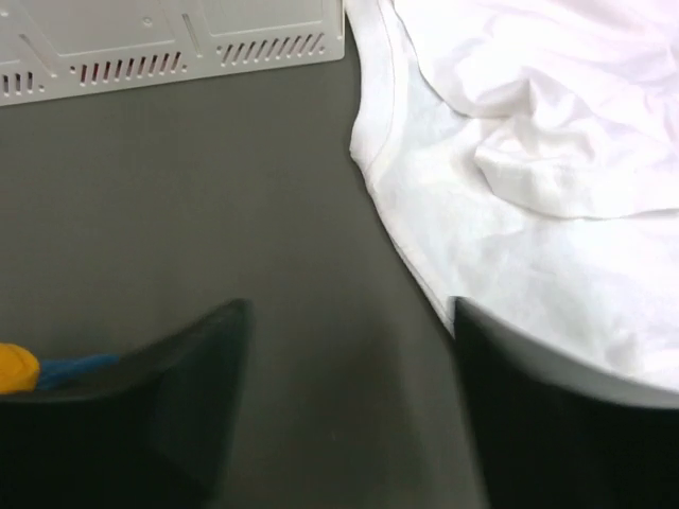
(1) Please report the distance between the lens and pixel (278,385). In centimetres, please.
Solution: The camera is 17.4 centimetres from pixel (278,385).
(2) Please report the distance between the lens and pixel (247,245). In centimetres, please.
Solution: The camera is 20.0 centimetres from pixel (247,245).
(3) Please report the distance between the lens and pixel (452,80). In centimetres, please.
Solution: The camera is 23.0 centimetres from pixel (452,80).
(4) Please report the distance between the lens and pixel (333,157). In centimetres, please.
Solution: The camera is 22.1 centimetres from pixel (333,157).
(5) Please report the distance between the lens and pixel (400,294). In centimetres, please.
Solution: The camera is 18.9 centimetres from pixel (400,294).
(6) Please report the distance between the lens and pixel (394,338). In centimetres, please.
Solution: The camera is 18.1 centimetres from pixel (394,338).
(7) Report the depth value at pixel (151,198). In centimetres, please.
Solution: Around 21.1 centimetres.
